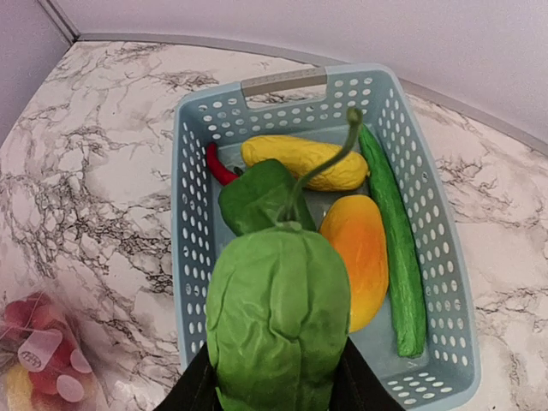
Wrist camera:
Nearer to camera: the spot at pixel (182,94), or the spot at pixel (292,151)? The spot at pixel (292,151).
Estimate the distance from the camera to the spot at pixel (305,106). I need it in millimeters. Approx. 286mm.
What is the distance between the spot at pixel (292,151) and the spot at pixel (182,94), measured point to point? I need it in millimeters. Approx. 206mm.
how far away is the spot at pixel (379,315) from the camera in this shot
I need it in millimeters. Approx. 247mm.
